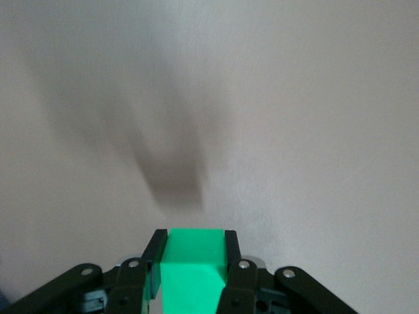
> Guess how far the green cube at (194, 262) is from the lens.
12.9 centimetres
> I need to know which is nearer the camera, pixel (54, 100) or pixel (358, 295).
pixel (54, 100)
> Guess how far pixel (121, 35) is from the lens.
18.7 centimetres
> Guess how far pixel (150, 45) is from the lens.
18.9 centimetres
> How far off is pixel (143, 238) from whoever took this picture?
22.4 centimetres
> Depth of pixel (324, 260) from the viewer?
23.5 centimetres
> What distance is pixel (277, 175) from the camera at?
21.5 centimetres
